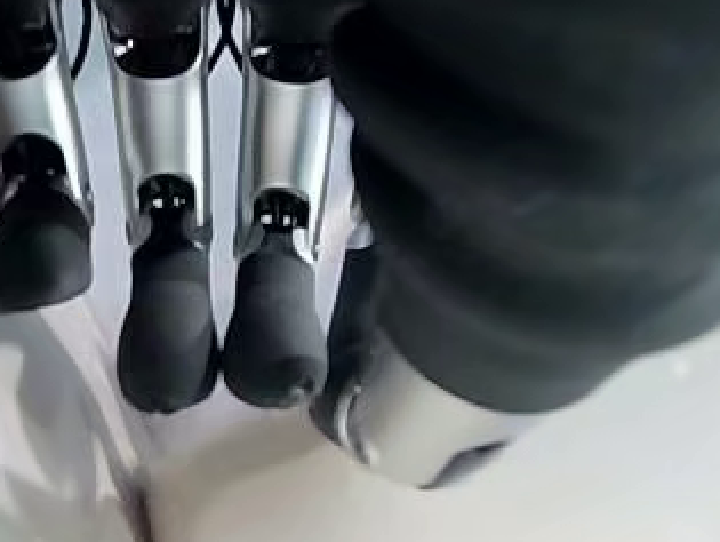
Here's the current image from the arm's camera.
1. Using depth, how far is point (392, 353) from point (291, 506)? Measure in mm. Roughly is fine. Say it as you would aloud.
eighty-one millimetres
2. which one closer to camera, point (483, 234) or point (174, 206)?
point (483, 234)
3. Need depth of point (163, 296) from the camera. Measure in mm. Roughly is fine. Say it as you would aloud.
one hundred thirty-three millimetres
